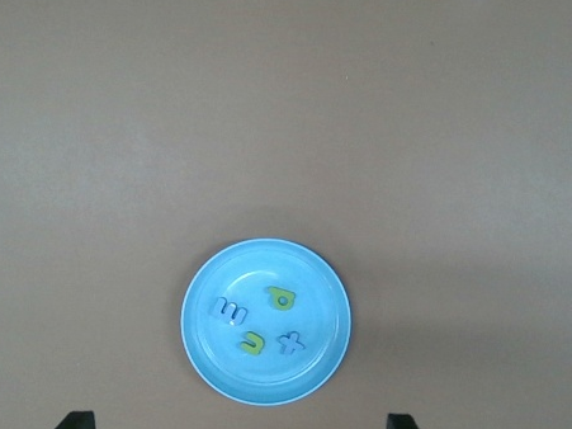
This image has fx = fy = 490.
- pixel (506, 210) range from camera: 613 mm
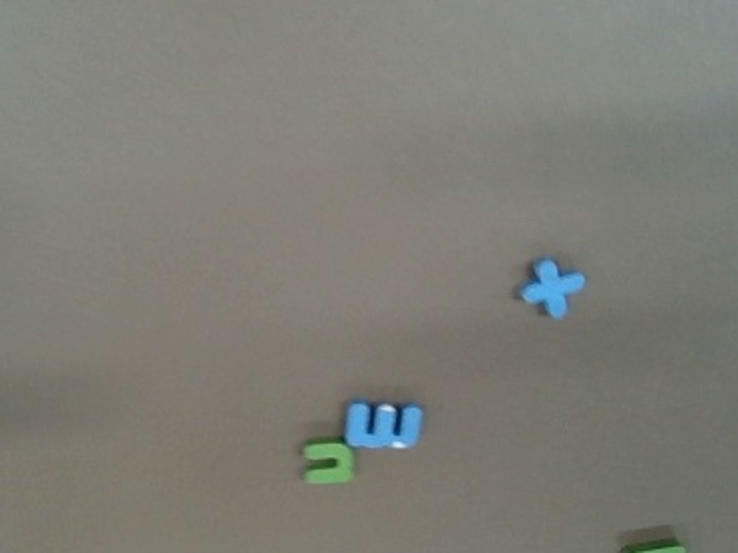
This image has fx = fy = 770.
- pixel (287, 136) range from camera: 357 mm
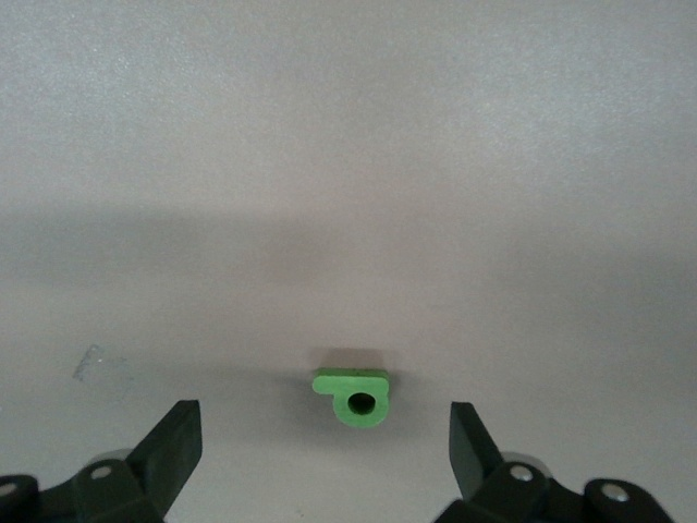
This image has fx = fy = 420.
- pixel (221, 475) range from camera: 195 mm
